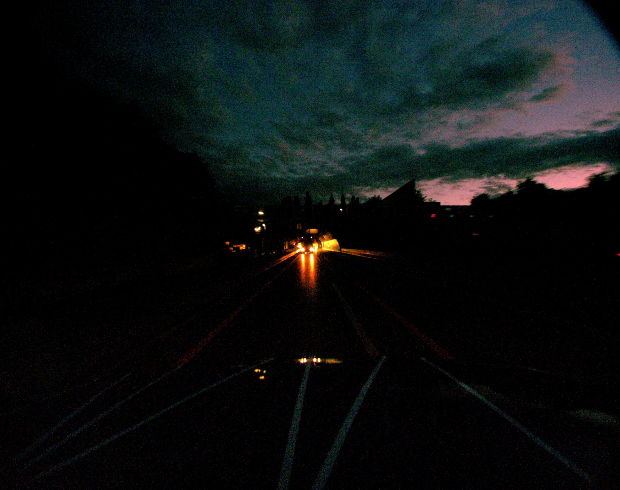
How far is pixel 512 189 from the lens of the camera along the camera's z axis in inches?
1913

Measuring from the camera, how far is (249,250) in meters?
27.0

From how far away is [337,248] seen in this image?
52.0 m

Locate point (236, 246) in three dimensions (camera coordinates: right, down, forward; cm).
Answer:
(-706, -8, 2065)

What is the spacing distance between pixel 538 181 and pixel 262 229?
195ft

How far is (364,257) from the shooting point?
81.2 feet

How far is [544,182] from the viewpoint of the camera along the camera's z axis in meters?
46.9

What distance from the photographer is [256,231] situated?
47454 millimetres

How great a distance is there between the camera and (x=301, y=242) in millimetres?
45293

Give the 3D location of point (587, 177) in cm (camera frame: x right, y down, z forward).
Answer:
(4589, -1161, 3617)

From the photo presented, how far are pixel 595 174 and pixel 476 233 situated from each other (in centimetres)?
4733

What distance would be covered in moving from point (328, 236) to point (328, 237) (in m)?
1.45

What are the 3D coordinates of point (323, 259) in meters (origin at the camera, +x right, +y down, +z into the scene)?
(1.30, 1.36, 23.94)

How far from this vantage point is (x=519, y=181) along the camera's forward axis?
48.1 metres

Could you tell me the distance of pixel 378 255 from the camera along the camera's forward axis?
20.1 meters
